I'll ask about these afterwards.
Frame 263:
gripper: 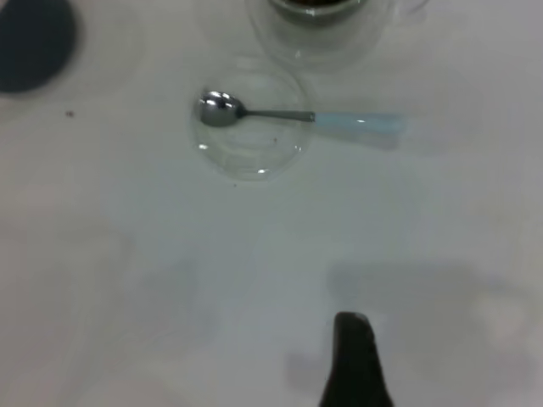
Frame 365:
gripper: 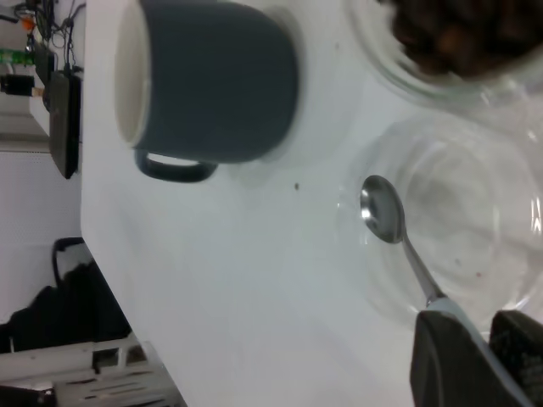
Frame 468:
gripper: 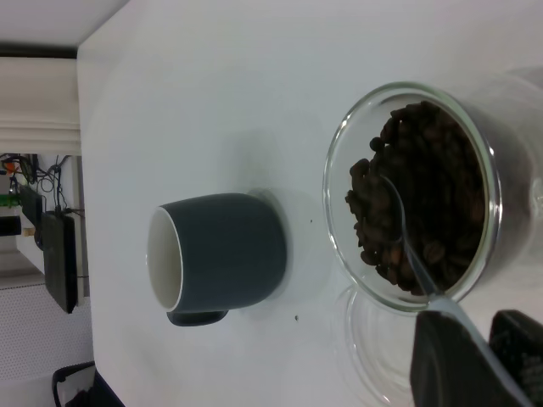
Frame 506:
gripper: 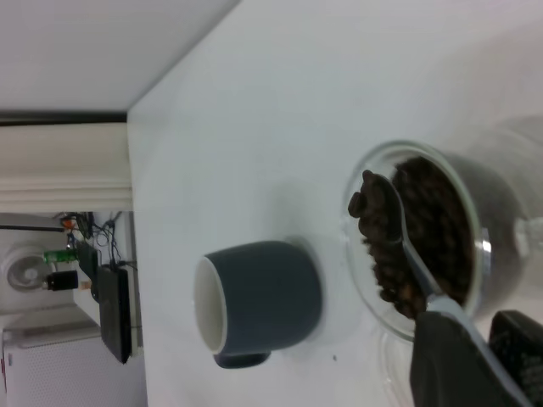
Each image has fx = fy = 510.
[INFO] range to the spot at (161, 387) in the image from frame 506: 0.918 meters.
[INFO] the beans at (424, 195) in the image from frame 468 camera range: 0.205 meters.
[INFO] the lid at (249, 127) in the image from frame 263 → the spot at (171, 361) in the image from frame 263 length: 0.174 meters.
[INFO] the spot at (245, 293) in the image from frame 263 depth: 0.358 meters.
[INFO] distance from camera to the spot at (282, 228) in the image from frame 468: 0.406 meters.
